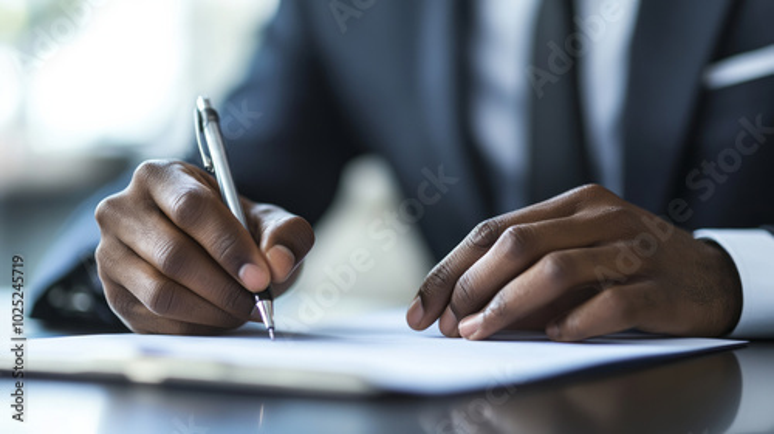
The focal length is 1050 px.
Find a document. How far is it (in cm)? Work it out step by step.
Position in the image: (349, 360)
Endpoints: (33, 360), (739, 341)
Apparent size = sqrt((739 - 33)**2 + (360 - 341)**2) = 706 px
Physical size ~ 26.1 cm
Depth = focal length * physical size / apparent size = 1050 * 26.1 / 706 = 38.8 cm
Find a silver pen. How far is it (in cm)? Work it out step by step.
Position in the image: (225, 183)
Endpoints: (200, 96), (271, 338)
Apparent size = sqrt((271 - 200)**2 + (338 - 96)**2) = 252 px
Physical size ~ 12.1 cm
Depth = focal length * physical size / apparent size = 1050 * 12.1 / 252 = 50.4 cm
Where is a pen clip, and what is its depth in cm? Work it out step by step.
Position in the image: (200, 130)
Endpoints: (200, 96), (211, 172)
Apparent size = sqrt((211 - 200)**2 + (172 - 96)**2) = 77 px
Physical size ~ 3.8 cm
Depth = focal length * physical size / apparent size = 1050 * 3.8 / 77 = 51.8 cm
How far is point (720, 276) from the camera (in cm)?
50.9
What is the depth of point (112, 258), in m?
0.513
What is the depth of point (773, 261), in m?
0.512
